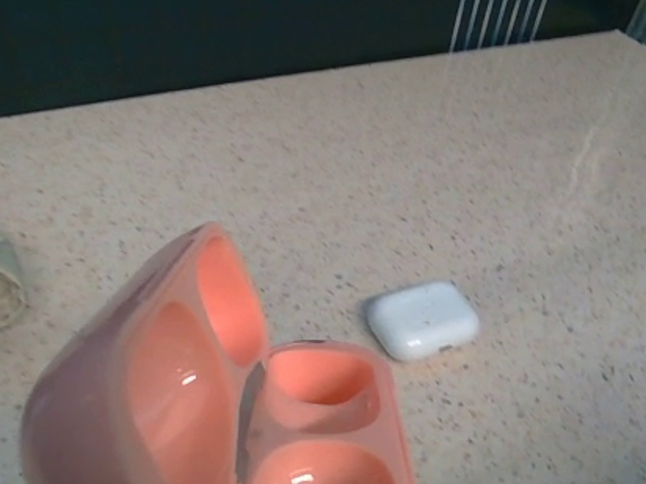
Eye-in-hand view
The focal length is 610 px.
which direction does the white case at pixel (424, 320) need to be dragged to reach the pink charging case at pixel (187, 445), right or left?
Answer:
left
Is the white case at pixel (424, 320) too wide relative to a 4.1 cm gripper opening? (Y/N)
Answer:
Y.
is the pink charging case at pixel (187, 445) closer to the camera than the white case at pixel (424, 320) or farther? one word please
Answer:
closer
